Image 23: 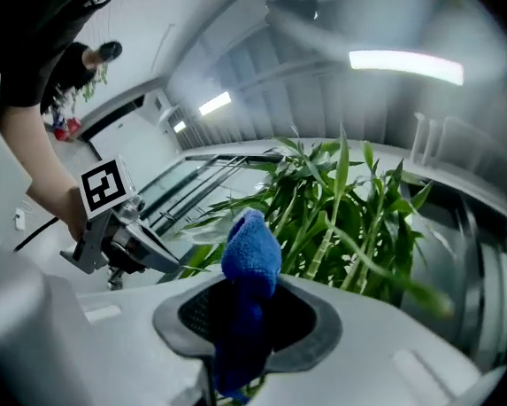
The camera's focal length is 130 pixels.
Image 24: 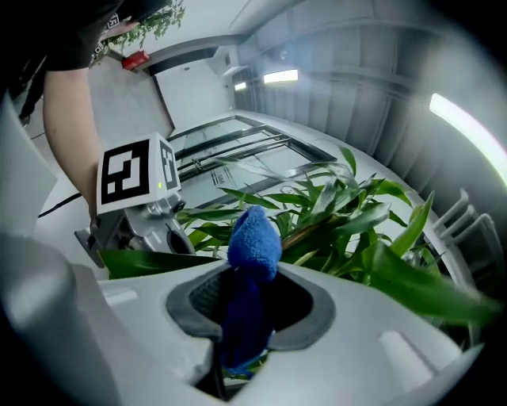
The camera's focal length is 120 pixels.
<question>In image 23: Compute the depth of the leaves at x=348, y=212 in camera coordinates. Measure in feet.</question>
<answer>0.9</answer>
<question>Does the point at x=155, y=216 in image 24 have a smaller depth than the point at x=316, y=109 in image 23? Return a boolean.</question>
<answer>True</answer>
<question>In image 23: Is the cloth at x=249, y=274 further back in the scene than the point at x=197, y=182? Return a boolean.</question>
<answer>False</answer>
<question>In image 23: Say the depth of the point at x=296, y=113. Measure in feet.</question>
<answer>6.2</answer>
